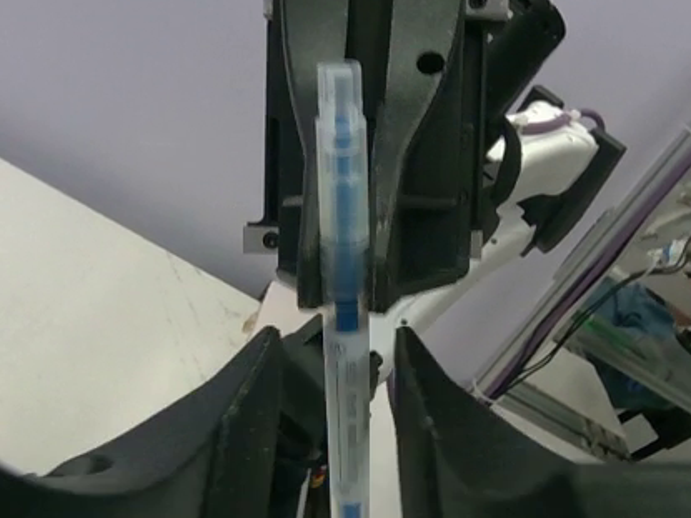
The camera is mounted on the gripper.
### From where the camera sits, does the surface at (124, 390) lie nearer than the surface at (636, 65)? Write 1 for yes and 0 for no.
1

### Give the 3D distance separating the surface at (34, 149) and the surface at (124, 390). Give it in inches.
14.4 in.

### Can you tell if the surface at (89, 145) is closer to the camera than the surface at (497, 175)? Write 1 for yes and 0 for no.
0

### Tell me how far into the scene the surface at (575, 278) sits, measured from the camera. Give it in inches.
29.5 in.

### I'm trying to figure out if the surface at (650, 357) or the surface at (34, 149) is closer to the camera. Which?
The surface at (34, 149).

